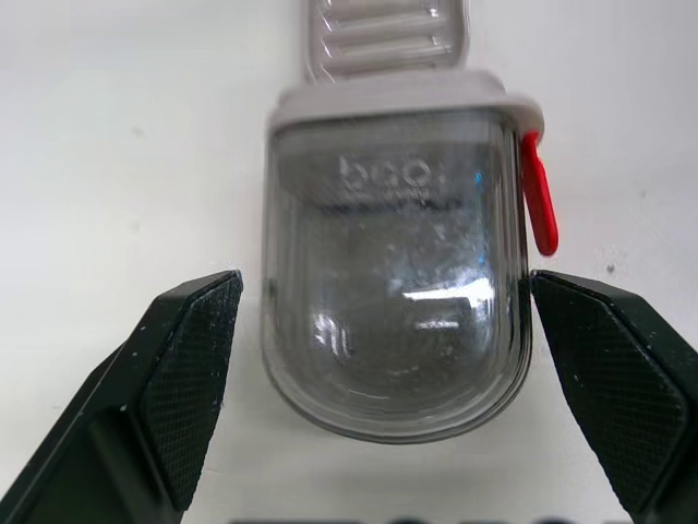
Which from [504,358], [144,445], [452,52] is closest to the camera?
[144,445]

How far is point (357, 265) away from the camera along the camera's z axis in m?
0.098

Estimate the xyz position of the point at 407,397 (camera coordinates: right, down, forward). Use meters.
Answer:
(0.012, 0.030, 0.093)

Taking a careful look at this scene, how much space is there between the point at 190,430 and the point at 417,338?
0.048 meters

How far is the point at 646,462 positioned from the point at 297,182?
8.3cm

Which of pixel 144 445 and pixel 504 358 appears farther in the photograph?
pixel 504 358

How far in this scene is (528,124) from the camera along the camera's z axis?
0.315 feet

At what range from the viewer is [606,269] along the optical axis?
0.110 metres

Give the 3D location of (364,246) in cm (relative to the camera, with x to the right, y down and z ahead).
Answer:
(0.3, -0.3, 9.8)

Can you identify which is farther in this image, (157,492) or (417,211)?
(417,211)

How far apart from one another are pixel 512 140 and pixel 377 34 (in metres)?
0.053

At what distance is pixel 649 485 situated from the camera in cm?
6.4

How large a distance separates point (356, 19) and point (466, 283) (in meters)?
0.084

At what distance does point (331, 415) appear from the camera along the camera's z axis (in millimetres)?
92

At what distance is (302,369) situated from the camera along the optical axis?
93 millimetres

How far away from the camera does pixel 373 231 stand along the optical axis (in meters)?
0.098

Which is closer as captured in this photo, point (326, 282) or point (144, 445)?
point (144, 445)

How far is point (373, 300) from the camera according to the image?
3.79 inches

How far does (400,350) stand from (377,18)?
3.65 inches

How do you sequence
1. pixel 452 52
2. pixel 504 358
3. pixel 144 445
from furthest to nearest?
pixel 452 52
pixel 504 358
pixel 144 445

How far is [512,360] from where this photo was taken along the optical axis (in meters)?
0.086

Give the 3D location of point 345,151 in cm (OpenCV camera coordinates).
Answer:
(-0.1, -2.5, 9.9)

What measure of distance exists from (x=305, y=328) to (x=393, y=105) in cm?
5.3
